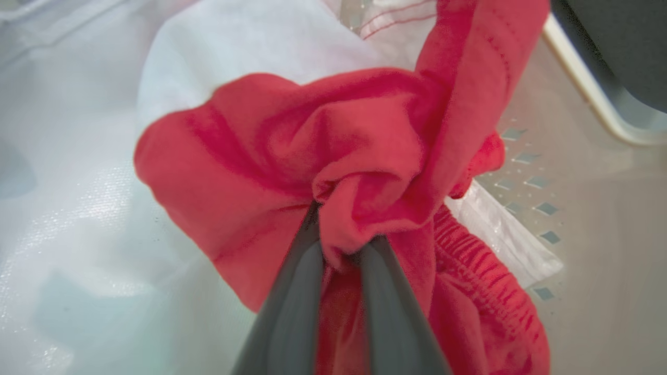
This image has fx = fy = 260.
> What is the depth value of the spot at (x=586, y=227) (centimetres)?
Around 10 cm
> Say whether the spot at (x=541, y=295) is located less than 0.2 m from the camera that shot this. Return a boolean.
True
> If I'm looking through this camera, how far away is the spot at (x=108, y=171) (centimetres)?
Around 11 cm
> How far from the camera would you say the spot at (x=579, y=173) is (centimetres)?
Around 9 cm
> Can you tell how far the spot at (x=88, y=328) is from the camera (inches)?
Around 4 in
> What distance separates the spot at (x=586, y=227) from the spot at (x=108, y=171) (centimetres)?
Around 21 cm
